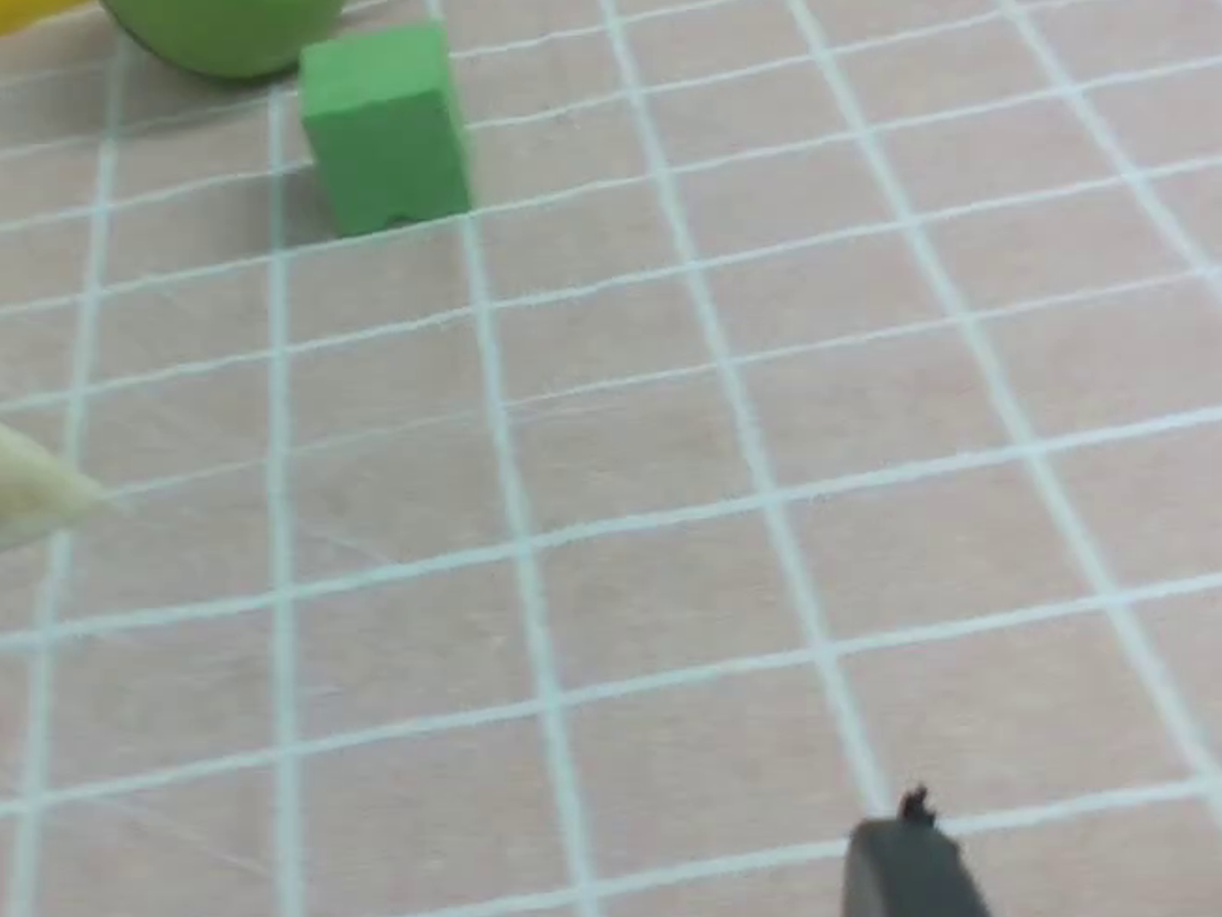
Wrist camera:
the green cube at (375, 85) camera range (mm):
394
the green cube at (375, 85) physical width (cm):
3.5
